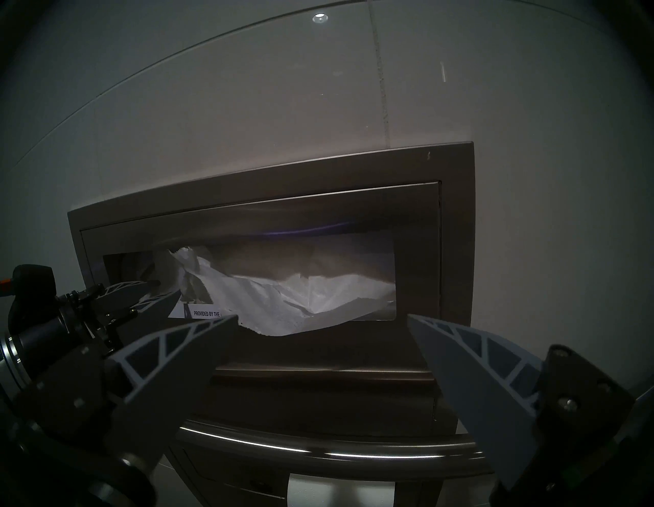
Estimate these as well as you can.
Tell me if point (167, 105) is nearer to the camera than 0.1 m.
A) Yes B) No
B) No
What distance is the grab bar at (319, 449) from the camera at?
A) 0.459 m B) 0.190 m C) 0.714 m D) 0.295 m
B) 0.190 m
Quick sanity check: point (264, 173) more than 0.1 m out from the camera?
A) No B) Yes
B) Yes
depth from camera for point (246, 481)
A) 0.648 m B) 2.717 m C) 0.316 m D) 1.327 m
C) 0.316 m
Can you tell if point (193, 436) is closer to the camera than point (175, 450)?
A) No B) Yes
B) Yes
Tell me the distance between the camera and point (247, 419).
A) 0.200 m B) 0.138 m C) 0.290 m
C) 0.290 m
Tell me if point (223, 107) is beyond 0.1 m from the camera.
A) Yes B) No
A) Yes
